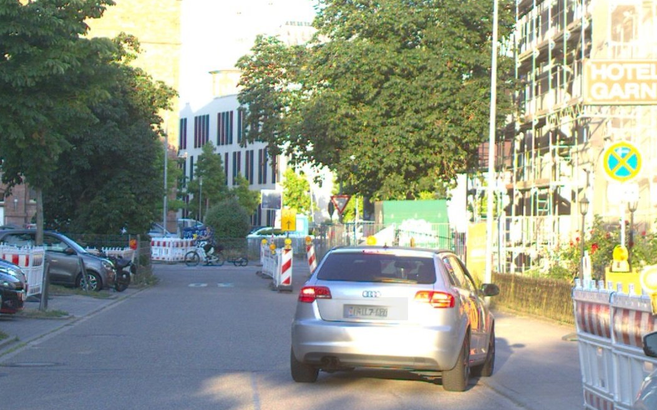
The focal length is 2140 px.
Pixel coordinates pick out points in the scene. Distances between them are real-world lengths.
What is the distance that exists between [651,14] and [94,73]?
17.5 metres

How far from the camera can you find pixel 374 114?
65.3 metres

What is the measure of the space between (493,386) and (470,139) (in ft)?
136

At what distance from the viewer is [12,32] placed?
121ft

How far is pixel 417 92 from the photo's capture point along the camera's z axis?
64432 mm

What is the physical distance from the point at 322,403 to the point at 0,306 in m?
12.3

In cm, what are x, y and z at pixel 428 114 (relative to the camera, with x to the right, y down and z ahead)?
(295, -266, 6326)

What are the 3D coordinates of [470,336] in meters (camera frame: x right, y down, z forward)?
(1.36, 1.25, 20.45)

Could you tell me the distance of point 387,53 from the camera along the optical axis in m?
64.7

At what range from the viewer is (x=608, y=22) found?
54.8 m

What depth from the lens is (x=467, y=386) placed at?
816 inches

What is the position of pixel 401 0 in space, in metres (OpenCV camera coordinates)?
(2.21, -6.20, 65.31)

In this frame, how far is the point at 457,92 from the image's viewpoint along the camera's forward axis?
63409 mm

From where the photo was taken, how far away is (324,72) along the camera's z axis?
66.5 metres

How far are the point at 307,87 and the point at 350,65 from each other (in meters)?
1.77

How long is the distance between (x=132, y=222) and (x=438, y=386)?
147ft

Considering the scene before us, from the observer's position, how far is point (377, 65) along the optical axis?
65.3 meters

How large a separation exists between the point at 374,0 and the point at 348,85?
4848mm
